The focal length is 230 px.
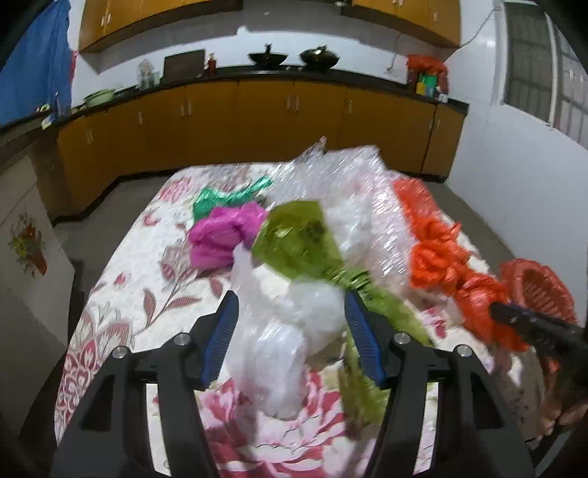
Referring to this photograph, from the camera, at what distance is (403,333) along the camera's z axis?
0.241ft

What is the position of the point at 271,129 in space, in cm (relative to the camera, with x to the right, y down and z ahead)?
(-15.1, -77.4, 145.5)

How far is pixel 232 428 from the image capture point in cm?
11.4

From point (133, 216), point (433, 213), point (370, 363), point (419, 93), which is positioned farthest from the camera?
point (419, 93)

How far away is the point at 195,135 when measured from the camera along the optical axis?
1.411 metres

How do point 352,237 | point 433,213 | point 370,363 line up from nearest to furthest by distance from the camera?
1. point 370,363
2. point 352,237
3. point 433,213

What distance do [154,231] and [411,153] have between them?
193.3 cm

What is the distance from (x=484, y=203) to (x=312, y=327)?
1991 mm

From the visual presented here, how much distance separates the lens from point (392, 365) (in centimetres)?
6.2

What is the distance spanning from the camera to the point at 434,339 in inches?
6.83

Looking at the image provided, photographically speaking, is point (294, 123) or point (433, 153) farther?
point (433, 153)

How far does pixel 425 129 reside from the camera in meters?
1.472

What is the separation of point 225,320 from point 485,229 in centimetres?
190.7

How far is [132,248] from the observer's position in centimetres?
25.1

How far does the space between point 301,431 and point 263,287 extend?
13.9 centimetres

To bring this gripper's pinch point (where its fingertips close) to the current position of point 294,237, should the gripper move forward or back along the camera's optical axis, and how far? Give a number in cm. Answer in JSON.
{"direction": "forward", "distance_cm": 3.4}

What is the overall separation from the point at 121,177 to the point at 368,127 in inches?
82.86

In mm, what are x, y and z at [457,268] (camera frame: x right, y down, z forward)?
(169, 30, 186)

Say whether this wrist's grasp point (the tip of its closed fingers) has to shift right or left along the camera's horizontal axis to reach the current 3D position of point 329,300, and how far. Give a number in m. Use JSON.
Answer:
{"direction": "right", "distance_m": 0.024}

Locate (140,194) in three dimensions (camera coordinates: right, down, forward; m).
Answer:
(-1.129, -0.338, 1.374)

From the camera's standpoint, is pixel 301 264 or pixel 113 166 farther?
pixel 113 166

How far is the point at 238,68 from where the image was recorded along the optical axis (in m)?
1.521

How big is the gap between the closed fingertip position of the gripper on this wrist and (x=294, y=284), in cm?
2.6

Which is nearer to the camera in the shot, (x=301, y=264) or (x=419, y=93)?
(x=301, y=264)

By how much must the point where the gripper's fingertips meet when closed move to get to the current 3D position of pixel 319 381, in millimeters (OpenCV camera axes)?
(21, 75, 19)

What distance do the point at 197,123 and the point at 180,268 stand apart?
1.519 m

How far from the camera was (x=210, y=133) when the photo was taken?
1.419 m
